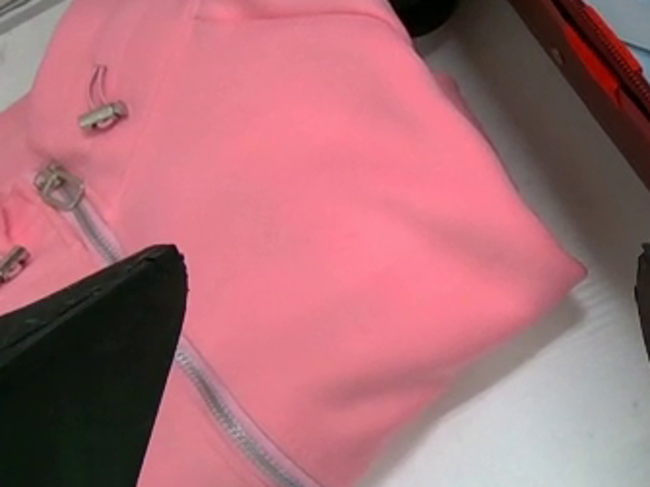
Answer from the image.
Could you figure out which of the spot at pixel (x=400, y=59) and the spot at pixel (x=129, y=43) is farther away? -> spot at pixel (x=129, y=43)
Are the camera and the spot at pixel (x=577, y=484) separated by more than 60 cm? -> No.
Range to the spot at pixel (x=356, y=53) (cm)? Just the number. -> 33.5
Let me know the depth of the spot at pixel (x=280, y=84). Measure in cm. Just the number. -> 35.0
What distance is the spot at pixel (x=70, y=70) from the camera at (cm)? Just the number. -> 39.7
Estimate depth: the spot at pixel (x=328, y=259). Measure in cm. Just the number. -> 31.3
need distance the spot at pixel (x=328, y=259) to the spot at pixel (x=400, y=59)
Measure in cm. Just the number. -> 9.3
